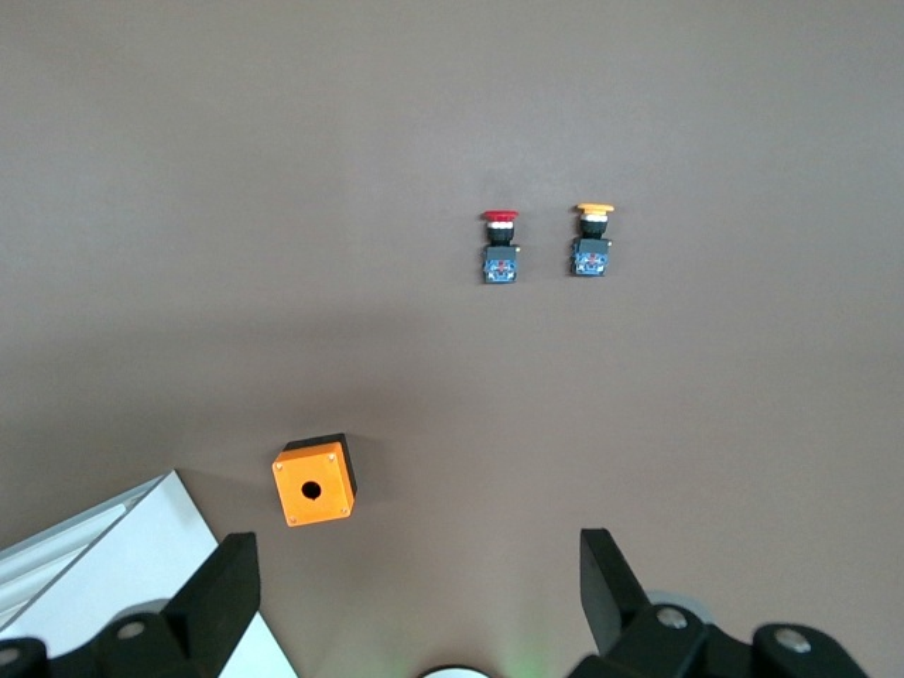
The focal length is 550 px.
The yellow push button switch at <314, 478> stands 6.4 centimetres high.
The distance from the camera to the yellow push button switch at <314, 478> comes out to 59.6 centimetres.
